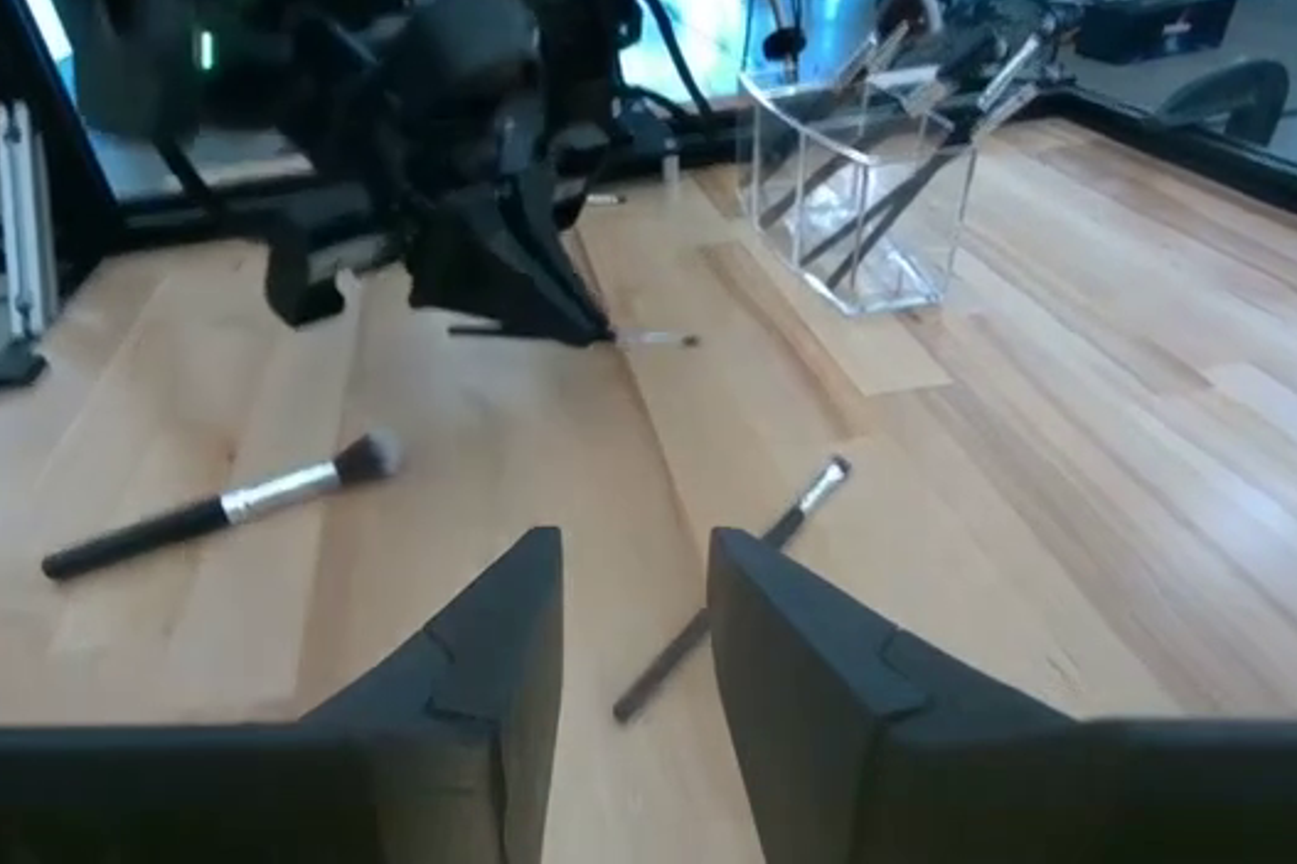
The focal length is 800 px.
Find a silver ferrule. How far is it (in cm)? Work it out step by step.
Location: (296, 486)
Endpoints: (225, 510), (335, 473)
Size in pixels = sqrt((335 - 225)^2 + (510 - 473)^2) = 116 px
Actual size ≈ 4.4 cm
Depth = focal length * actual size / size in pixels = 800 * 4.4 / 116 = 30.3 cm
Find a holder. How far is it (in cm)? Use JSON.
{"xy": [855, 158], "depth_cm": 36.0}
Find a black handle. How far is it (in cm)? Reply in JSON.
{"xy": [198, 518], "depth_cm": 31.3}
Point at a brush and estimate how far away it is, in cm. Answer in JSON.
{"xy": [363, 466], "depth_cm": 33.0}
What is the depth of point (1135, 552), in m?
0.261
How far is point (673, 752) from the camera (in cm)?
22.3
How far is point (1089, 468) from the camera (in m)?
0.295
